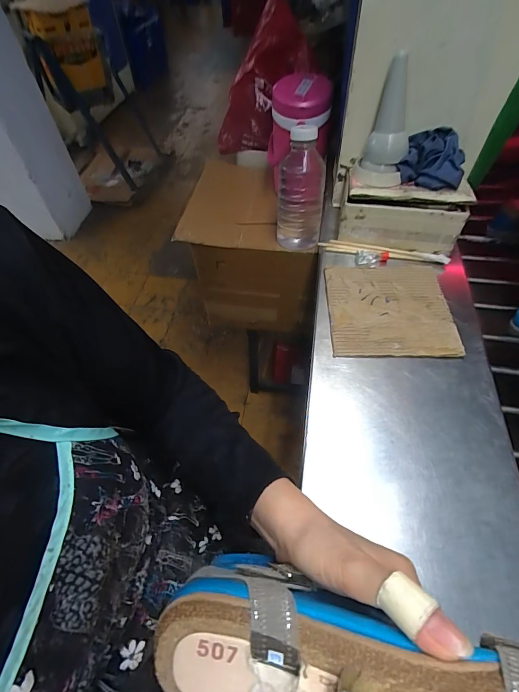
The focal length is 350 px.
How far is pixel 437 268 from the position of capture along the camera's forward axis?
1.922 ft

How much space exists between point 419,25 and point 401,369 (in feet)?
1.40

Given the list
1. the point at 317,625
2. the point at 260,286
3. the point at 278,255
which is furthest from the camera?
the point at 260,286

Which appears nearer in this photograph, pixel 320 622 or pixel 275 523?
pixel 320 622

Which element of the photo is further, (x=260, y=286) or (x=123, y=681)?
(x=260, y=286)

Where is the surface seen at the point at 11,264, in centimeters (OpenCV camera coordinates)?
(-12.0, -3.9, 16.8)

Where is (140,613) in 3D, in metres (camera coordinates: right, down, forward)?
(-0.102, 0.230, 0.299)

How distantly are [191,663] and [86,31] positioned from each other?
2.39 m

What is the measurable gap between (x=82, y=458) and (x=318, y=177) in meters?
0.64

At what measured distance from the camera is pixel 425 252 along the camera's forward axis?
597 mm

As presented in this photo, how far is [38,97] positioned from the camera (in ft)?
5.32

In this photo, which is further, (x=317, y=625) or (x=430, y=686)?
(x=317, y=625)

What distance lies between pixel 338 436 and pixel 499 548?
184 millimetres

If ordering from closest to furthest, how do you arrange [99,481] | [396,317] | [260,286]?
1. [99,481]
2. [396,317]
3. [260,286]

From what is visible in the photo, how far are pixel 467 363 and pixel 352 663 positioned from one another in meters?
0.41

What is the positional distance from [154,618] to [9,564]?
0.19 metres

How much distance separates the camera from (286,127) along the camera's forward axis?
2.344 feet

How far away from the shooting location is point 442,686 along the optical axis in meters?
0.14

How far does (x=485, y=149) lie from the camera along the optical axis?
600mm

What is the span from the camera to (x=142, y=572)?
27.8 centimetres

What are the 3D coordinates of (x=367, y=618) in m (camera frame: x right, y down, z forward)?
(0.055, 0.139, 0.177)

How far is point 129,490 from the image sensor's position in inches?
9.44

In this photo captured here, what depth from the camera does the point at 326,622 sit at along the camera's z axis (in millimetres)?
177
